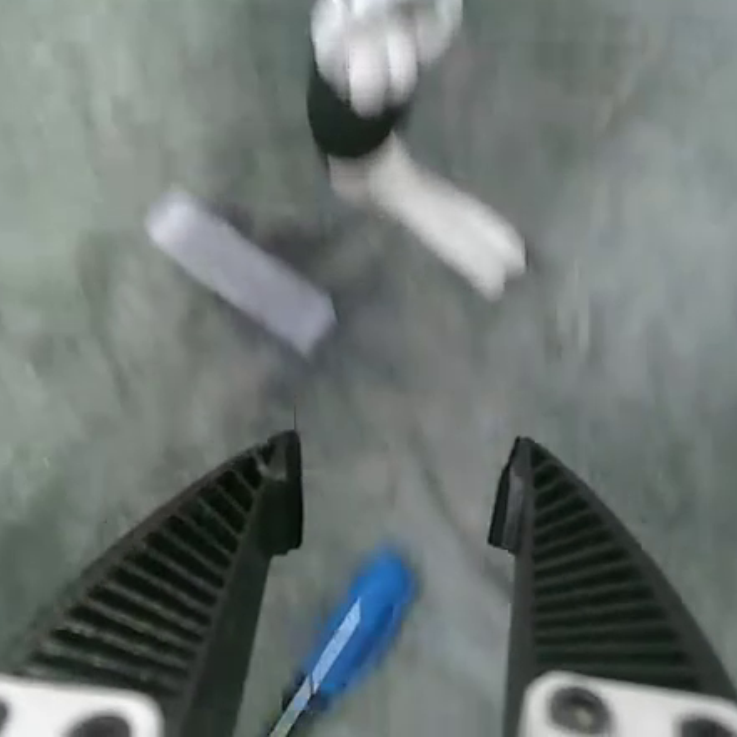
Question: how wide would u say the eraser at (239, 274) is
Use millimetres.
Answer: 19 millimetres.

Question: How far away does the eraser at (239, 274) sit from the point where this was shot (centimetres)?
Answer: 22.0 centimetres.

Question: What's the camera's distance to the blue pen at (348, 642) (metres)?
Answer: 0.203 metres.

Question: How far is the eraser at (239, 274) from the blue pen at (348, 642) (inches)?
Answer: 4.2 inches.

